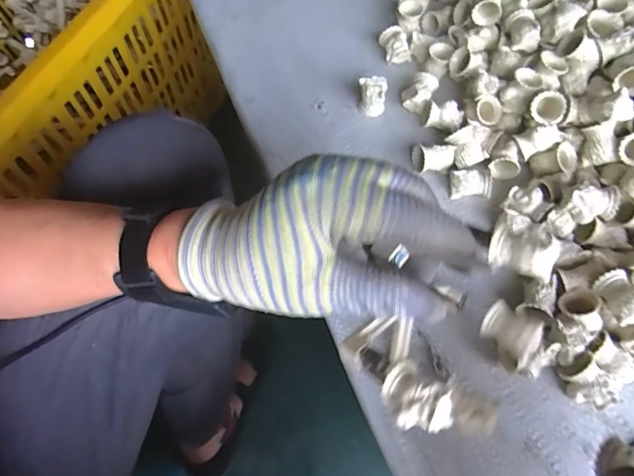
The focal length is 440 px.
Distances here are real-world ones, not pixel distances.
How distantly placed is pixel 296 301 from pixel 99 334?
20.8 centimetres

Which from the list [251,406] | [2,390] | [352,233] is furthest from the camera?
[251,406]

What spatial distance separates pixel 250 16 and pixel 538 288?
394 mm

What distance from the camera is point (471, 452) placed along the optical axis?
27.7 centimetres

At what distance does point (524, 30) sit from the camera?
36.3 centimetres

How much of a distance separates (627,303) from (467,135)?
6.50 inches

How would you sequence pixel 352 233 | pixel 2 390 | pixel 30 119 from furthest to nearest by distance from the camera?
pixel 30 119 → pixel 2 390 → pixel 352 233

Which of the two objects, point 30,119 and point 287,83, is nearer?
point 287,83

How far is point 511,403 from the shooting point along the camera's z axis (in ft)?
0.946

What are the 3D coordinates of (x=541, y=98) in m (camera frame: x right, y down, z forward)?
(0.173, -0.108, 0.339)

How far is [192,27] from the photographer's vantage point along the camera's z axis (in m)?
0.742

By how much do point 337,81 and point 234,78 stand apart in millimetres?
103

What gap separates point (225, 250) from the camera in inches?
9.41

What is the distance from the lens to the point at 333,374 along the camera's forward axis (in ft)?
2.175

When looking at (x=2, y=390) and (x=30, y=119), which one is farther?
(x=30, y=119)

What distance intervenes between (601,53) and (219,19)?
36.6 cm

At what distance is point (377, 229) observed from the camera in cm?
20.6

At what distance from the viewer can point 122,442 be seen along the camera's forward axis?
395 millimetres

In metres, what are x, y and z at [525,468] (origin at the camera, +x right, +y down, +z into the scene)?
(0.128, 0.142, 0.271)

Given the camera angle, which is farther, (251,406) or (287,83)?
(251,406)

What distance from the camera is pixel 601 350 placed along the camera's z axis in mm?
285

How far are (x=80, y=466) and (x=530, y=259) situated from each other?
1.247 feet

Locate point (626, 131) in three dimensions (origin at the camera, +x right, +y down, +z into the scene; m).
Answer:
(0.233, -0.080, 0.330)
